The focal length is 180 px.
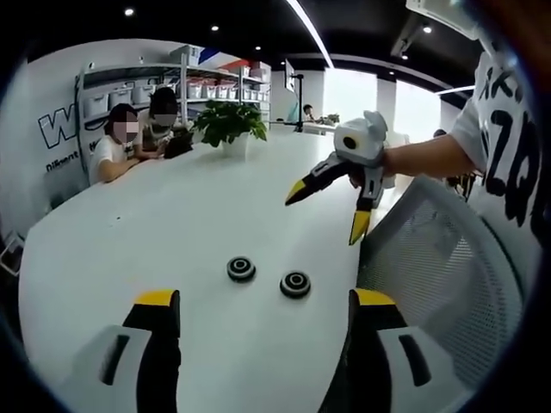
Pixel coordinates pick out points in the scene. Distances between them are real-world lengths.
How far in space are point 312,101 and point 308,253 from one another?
5.247 metres

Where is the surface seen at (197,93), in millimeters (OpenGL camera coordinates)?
(-1091, 1699, -2116)

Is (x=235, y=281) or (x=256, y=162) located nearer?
(x=235, y=281)

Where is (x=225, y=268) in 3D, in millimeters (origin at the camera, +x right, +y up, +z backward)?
(-79, -99, -288)

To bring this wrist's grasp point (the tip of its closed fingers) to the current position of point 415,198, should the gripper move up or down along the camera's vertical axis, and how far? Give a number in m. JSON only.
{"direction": "up", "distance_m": 0.077}

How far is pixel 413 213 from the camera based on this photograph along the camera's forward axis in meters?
0.242

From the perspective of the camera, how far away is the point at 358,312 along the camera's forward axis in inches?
3.12

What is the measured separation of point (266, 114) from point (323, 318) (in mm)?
4514

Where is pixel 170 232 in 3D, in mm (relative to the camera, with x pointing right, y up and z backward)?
(-227, -53, -362)

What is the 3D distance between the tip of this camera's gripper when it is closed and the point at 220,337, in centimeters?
14.2

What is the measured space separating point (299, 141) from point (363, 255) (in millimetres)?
1135

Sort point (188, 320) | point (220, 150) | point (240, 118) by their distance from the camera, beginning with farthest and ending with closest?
point (220, 150), point (240, 118), point (188, 320)

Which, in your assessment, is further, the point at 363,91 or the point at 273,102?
the point at 273,102

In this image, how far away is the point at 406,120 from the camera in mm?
3265

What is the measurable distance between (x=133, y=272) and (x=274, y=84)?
5.465 meters

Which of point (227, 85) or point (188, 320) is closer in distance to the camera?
point (188, 320)

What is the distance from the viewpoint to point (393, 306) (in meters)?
0.077

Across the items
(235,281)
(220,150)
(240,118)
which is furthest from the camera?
(220,150)

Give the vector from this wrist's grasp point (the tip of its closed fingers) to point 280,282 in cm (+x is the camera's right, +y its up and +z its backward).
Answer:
(0.9, -5.0, -13.9)

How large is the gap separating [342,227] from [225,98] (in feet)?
10.513

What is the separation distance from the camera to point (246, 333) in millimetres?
190

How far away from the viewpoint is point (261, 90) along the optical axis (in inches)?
146.40

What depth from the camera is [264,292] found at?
24.9 cm

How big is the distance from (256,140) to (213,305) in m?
1.263

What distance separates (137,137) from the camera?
0.924 meters

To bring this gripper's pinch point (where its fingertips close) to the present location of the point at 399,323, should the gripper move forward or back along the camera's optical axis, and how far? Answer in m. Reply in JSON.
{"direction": "back", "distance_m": 0.054}

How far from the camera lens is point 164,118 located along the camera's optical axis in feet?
3.317
